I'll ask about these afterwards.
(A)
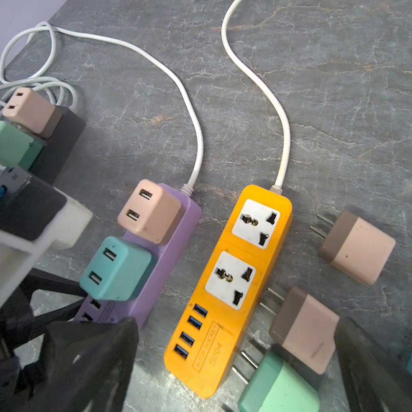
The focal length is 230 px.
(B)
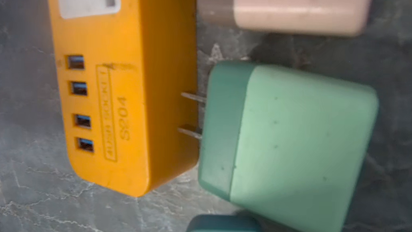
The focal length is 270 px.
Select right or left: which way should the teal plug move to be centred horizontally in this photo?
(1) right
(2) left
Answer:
2
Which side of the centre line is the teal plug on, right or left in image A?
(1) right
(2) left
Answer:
2
